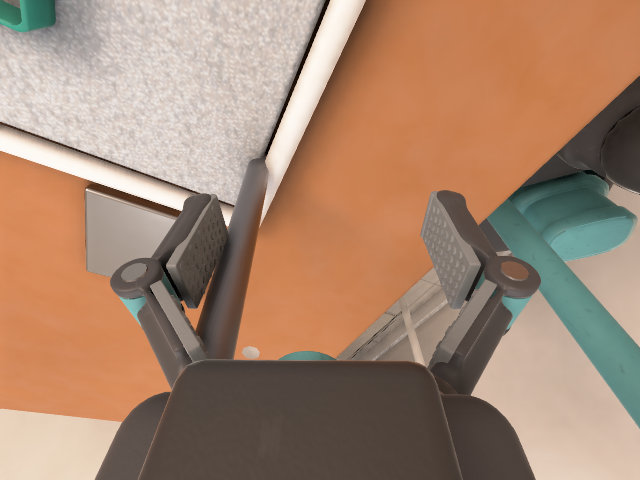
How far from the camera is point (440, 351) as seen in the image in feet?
0.247

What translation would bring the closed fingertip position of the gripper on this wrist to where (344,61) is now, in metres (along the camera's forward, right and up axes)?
(0.041, 0.013, 0.095)

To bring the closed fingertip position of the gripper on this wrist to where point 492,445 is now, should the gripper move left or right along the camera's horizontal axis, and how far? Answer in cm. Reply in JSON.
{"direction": "right", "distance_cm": 2.6}

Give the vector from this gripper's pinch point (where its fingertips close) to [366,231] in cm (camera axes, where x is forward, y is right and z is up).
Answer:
(13.0, 4.0, -0.3)

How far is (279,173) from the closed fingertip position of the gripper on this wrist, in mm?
84

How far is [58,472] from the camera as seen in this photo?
1.111 metres

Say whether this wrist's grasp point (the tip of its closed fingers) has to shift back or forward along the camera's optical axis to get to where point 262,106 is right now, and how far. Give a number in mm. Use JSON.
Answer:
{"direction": "forward", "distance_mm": 48}

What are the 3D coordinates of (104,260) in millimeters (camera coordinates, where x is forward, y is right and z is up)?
(267, -193, -18)

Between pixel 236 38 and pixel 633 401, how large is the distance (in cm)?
48.0

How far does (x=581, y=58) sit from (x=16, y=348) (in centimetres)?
62.9

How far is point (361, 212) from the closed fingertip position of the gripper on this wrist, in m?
0.122

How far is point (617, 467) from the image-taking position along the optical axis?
0.796 metres

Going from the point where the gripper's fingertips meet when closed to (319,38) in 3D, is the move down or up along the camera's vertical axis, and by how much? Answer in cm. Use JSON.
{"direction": "up", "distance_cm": 9.5}

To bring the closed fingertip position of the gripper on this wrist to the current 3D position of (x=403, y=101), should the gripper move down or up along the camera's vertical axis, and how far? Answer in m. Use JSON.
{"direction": "up", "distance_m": 0.079}

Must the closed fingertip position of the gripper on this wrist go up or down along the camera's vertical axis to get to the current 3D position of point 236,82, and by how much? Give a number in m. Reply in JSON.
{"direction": "up", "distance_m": 0.081}

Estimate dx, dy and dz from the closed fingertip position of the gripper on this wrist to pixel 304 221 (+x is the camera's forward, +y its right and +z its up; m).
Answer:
(0.121, -0.015, 0.005)

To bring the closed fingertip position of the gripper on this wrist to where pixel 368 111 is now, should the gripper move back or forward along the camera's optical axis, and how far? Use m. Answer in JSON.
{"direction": "forward", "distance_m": 0.061}

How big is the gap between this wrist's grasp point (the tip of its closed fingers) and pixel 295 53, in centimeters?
9.8

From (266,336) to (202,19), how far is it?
325 mm

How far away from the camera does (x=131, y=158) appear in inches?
8.01
